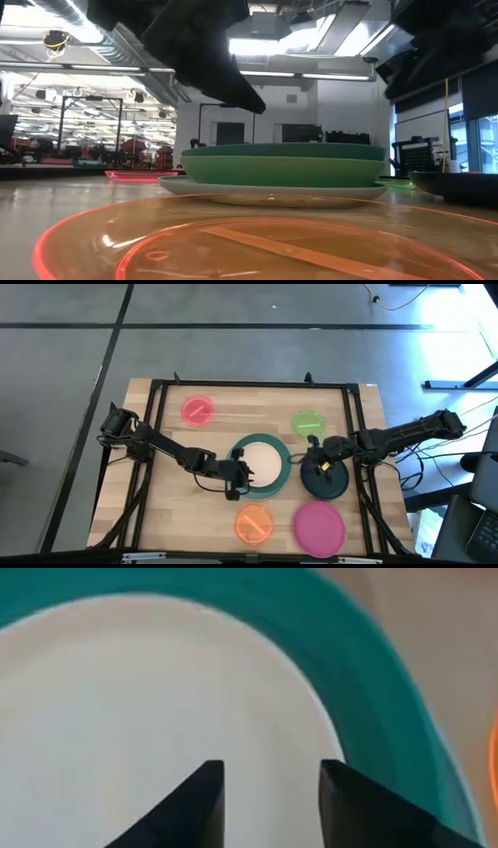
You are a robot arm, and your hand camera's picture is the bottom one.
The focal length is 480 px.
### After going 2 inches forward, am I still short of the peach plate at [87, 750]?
yep

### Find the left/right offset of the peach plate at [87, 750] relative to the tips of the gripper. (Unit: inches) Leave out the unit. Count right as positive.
-2.9

